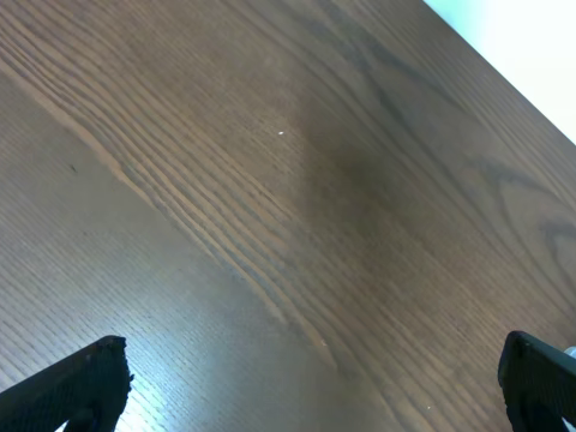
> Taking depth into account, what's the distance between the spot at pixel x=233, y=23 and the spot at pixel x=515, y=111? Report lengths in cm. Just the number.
31.9
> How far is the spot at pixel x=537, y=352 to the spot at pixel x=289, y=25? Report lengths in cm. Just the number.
39.1
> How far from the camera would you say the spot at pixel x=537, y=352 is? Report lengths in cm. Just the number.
8.0
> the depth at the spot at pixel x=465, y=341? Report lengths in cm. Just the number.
37.4
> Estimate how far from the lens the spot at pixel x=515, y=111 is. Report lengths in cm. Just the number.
42.3
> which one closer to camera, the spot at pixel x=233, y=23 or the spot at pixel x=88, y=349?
spot at pixel x=88, y=349
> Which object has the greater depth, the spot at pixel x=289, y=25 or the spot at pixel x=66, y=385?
spot at pixel x=289, y=25
